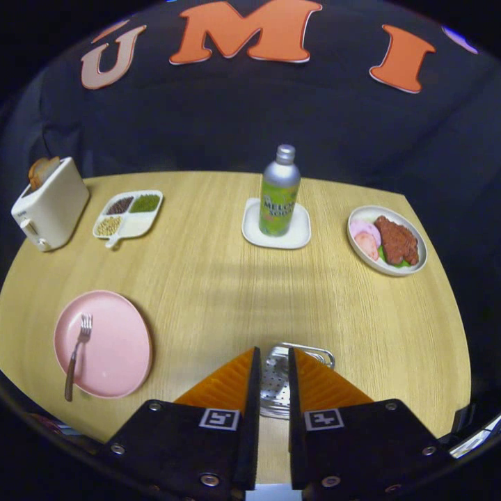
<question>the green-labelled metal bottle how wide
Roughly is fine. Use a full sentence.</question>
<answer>The breadth of the green-labelled metal bottle is about 0.05 m.</answer>
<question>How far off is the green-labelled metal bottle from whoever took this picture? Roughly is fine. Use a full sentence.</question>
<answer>The estimated depth of the green-labelled metal bottle from the camera is 0.31 m.</answer>
